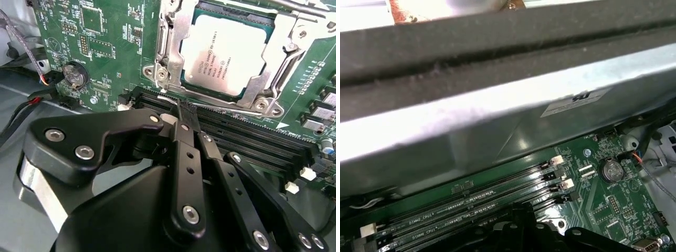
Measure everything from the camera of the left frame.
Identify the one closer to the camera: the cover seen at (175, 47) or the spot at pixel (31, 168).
That would be the spot at pixel (31, 168).
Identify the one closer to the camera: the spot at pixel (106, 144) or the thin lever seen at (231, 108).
That would be the spot at pixel (106, 144).
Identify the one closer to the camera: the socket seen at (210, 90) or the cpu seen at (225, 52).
That would be the cpu.
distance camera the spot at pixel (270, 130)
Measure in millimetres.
The depth is 152 millimetres.
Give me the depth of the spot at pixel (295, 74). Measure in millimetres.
It's 121 millimetres away.
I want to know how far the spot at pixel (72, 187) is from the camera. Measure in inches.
Maybe 2.8 inches.
